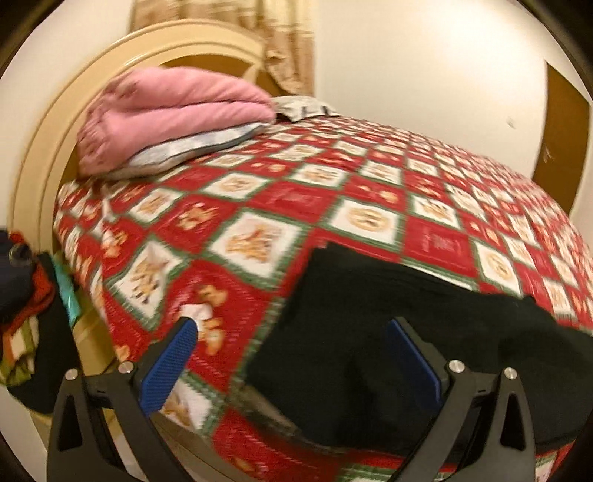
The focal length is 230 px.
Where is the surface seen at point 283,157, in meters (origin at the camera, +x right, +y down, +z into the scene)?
(-0.013, -0.198, 0.441)

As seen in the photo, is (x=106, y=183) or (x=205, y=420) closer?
(x=205, y=420)

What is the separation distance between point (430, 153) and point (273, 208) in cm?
68.5

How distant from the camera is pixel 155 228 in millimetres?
250

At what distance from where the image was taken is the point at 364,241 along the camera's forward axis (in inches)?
8.94

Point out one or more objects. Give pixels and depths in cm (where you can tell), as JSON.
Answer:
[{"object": "pink folded blanket", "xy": [174, 111], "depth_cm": 35.9}, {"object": "cream headboard", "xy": [44, 156]}]

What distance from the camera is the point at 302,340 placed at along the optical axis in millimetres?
137

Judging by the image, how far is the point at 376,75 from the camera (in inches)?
60.04

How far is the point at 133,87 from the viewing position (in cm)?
25.4

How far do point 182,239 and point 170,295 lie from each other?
0.246 feet

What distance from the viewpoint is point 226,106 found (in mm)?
470

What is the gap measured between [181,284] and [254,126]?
1.834 ft

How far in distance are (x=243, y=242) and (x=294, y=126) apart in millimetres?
692

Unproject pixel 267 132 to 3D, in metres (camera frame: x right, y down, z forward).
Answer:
(-0.072, -0.388, 0.657)

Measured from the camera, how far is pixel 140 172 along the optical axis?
34.7 centimetres

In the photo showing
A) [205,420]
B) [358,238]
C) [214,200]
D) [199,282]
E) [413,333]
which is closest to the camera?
[413,333]

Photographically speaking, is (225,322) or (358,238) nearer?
(225,322)

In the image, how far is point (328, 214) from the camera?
26.4 centimetres
